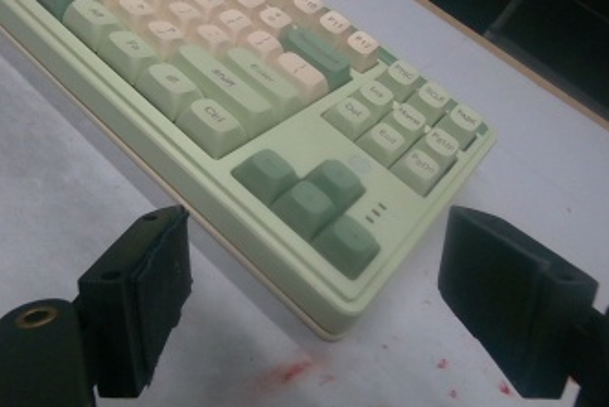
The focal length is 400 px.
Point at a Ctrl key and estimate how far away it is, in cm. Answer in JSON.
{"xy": [208, 122], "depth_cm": 14.6}
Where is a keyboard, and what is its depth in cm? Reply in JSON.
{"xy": [313, 148], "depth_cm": 16.4}
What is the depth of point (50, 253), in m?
0.127
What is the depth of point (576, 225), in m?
0.244
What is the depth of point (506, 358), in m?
0.079
